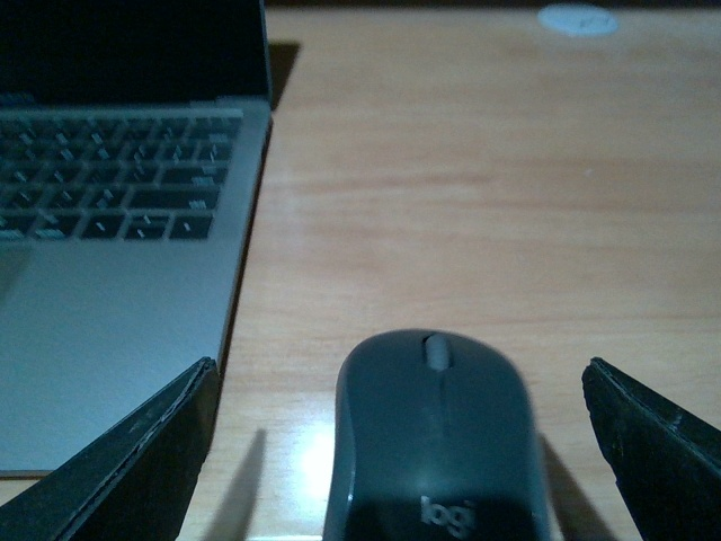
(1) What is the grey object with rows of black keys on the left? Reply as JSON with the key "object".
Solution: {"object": "laptop"}
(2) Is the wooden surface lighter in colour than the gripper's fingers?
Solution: Yes, the wood is much lighter than the dark fingers.
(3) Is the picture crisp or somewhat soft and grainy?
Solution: Somewhat soft and grainy
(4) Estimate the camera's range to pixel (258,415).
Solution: 14.8 centimetres.
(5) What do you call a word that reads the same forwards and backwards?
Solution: A palindrome
